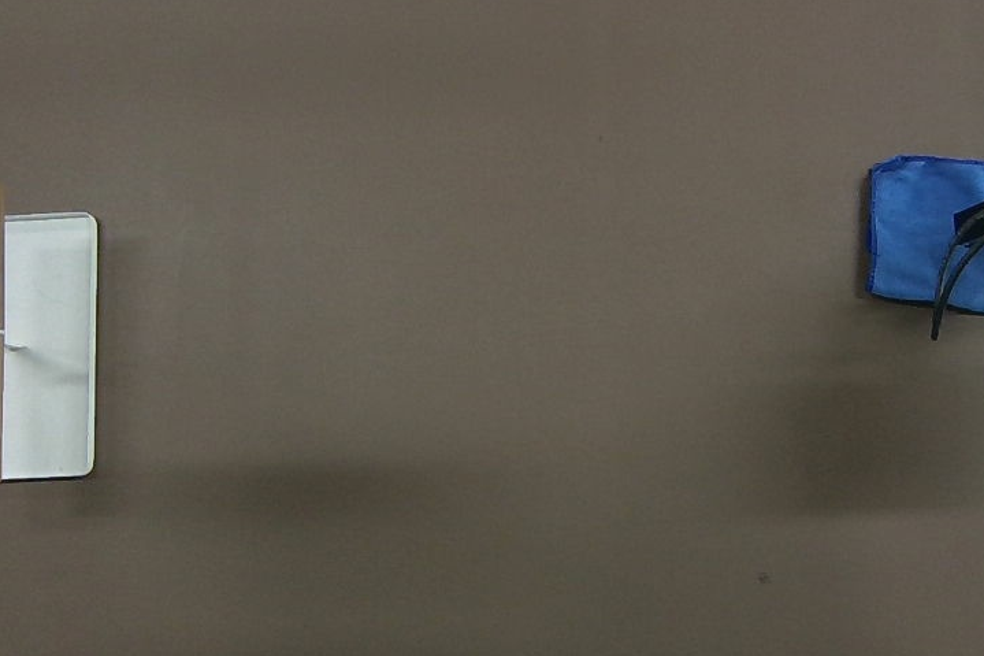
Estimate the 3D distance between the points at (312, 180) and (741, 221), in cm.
40.1
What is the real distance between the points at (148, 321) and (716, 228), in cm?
52.5
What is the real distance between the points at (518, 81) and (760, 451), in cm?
41.1
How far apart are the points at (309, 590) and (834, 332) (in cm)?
52.6
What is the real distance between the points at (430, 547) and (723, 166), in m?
0.44
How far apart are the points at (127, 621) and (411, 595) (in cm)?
24.5
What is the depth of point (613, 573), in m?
0.84
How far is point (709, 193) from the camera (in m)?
0.88
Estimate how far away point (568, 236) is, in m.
0.87
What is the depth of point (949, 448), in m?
0.84
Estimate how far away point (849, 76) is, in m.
0.89
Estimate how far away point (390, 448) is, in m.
0.85
